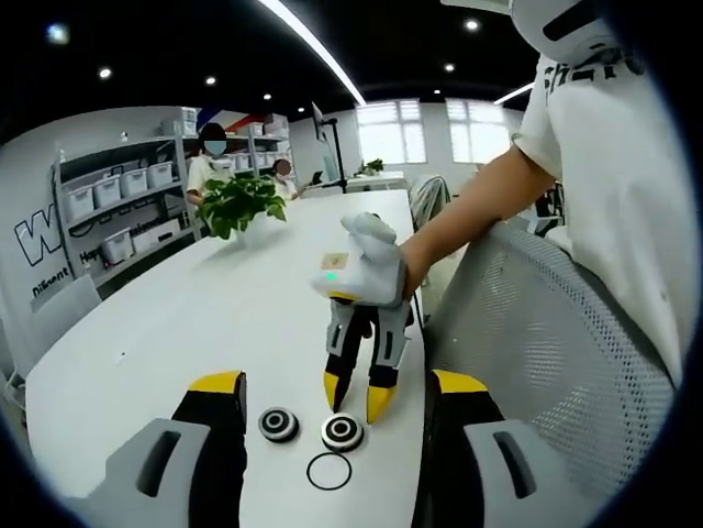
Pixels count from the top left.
Relative to the camera, point column 473, row 95 sits at a depth of 374 cm.
The straight-line distance between point column 490, row 190 and point column 458, row 86 is 555 cm.
A straight line from point column 170, row 218 to point column 203, row 361 would be 273 cm long.
The depth of point column 203, row 361 exceeds that of point column 404, row 448 by 14 cm.
In this image, the depth of point column 170, row 218 is roughly 216 cm.
From the viewpoint of this photo, point column 458, row 86 is 348 cm away.
In this image, the depth of point column 490, row 190 is roughly 24 cm.
Relative to the camera, point column 454, row 322 sits at a depth of 28 cm.
